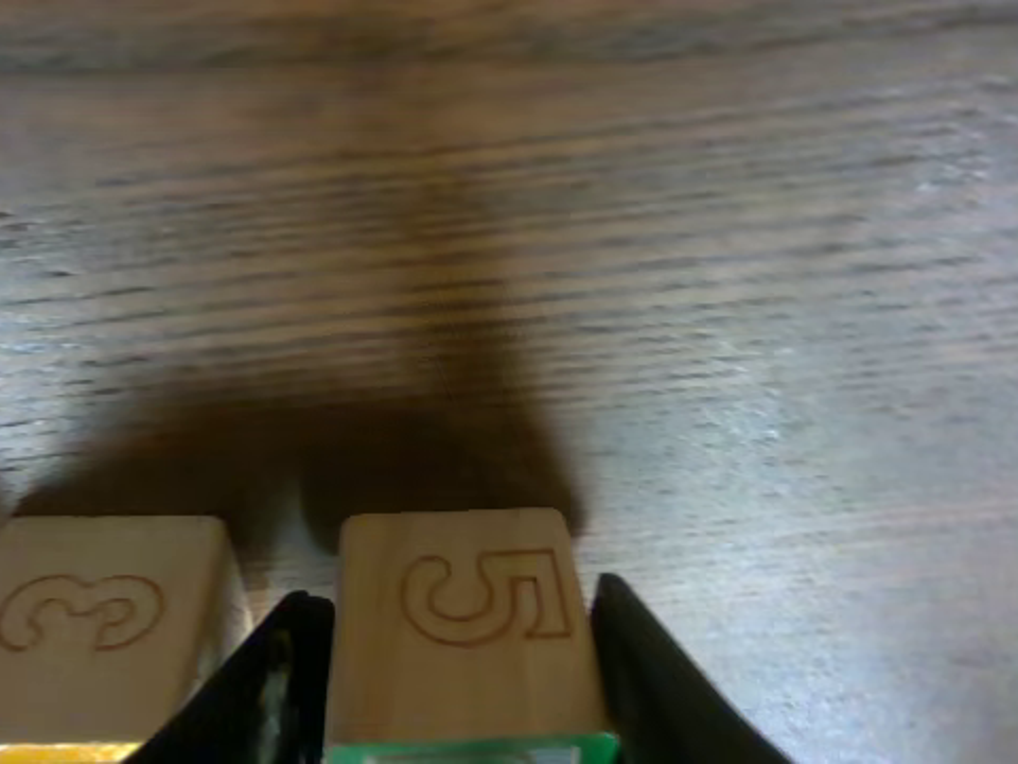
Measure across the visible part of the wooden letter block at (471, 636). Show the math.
Real size ≈ 2.9 cm
Opposite edges: (336, 636), (590, 636)
Size in the image = 590 − 336 = 254 px
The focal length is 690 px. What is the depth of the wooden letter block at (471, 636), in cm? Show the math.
Distance from the camera = focal length × real size ÷ size in the image = 690 × 2.9 ÷ 254 = 7.9 cm
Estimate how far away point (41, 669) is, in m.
0.08
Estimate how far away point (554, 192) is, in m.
0.07
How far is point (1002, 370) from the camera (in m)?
0.08
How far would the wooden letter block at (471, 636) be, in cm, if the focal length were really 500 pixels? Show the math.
Distance from the camera = focal length × real size ÷ size in the image = 500 × 2.9 ÷ 254 = 5.7 cm
